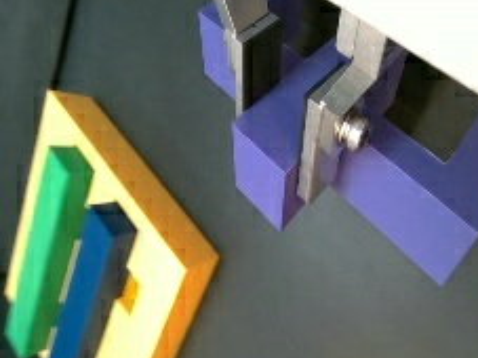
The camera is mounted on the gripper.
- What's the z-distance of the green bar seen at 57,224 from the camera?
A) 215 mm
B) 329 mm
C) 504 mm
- B) 329 mm
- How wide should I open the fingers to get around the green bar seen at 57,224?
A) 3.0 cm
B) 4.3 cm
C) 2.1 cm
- B) 4.3 cm
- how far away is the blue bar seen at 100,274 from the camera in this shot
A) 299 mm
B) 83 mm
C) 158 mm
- A) 299 mm
